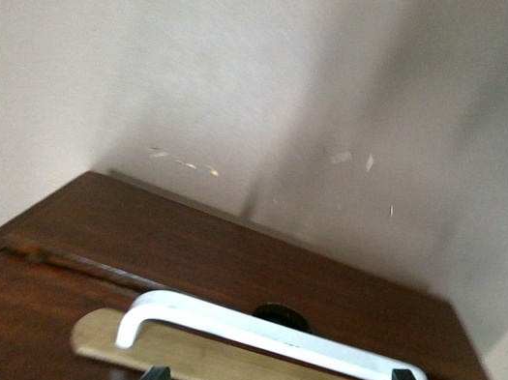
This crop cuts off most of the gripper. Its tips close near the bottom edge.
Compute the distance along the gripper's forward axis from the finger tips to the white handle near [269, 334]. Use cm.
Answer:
1.3
